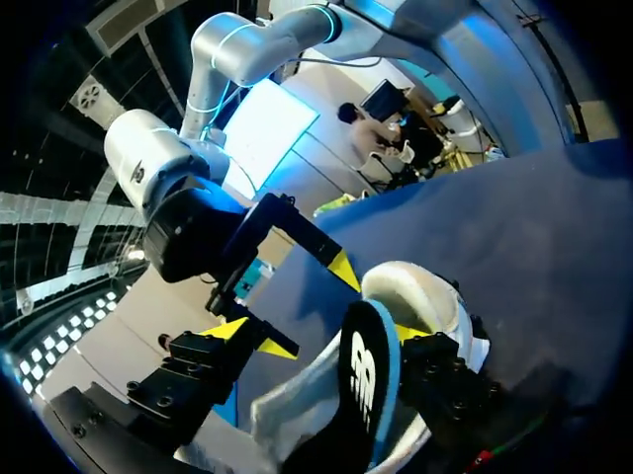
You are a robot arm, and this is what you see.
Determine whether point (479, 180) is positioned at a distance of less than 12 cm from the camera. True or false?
False
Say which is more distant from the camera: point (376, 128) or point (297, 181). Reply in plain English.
Point (297, 181) is the farther one.
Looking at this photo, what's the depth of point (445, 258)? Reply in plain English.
Roughly 21.5 cm.
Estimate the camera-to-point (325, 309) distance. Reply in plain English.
About 37.5 cm.
